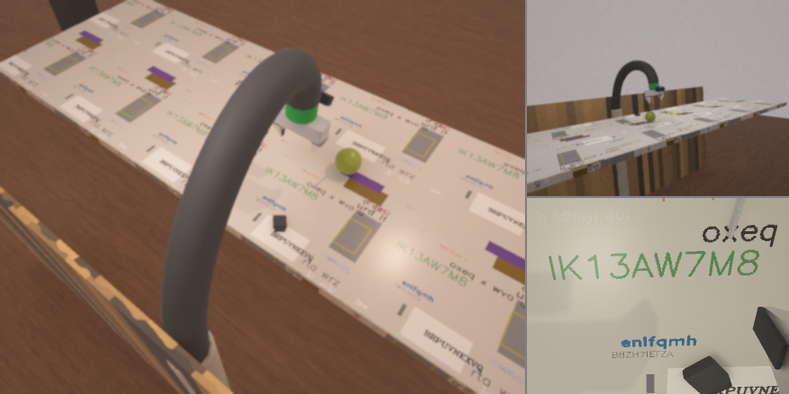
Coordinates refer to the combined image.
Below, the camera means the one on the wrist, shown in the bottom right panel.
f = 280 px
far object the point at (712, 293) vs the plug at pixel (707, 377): the plug at pixel (707, 377)
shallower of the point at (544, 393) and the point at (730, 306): the point at (730, 306)
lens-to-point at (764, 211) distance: 18.9cm
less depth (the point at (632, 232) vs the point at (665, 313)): the point at (632, 232)
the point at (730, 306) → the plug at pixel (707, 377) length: 7.4cm
